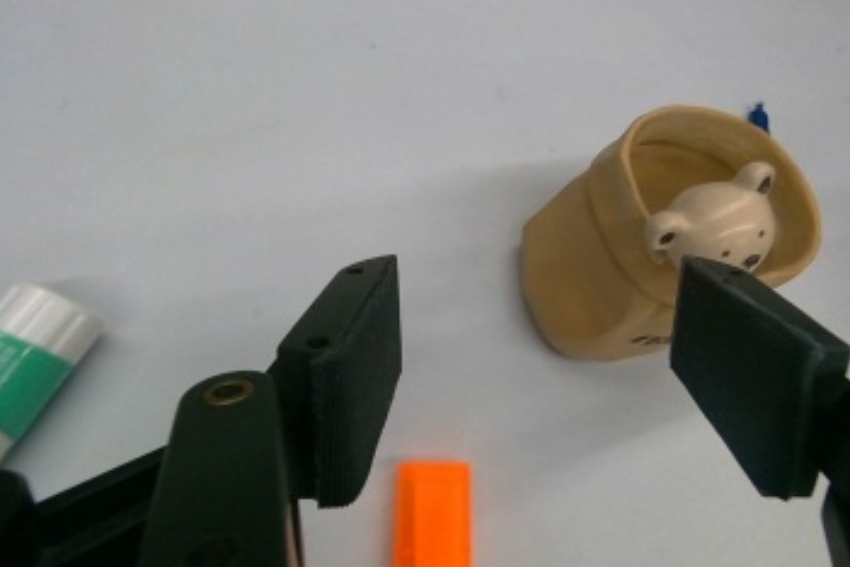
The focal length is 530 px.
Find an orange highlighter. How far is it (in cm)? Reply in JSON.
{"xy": [434, 480], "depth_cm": 16.8}
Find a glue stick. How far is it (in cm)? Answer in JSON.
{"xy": [44, 330], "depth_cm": 14.0}
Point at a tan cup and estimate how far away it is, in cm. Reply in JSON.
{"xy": [599, 287], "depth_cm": 17.5}
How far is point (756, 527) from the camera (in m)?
0.213
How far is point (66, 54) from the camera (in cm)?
19.4
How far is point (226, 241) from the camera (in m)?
0.188
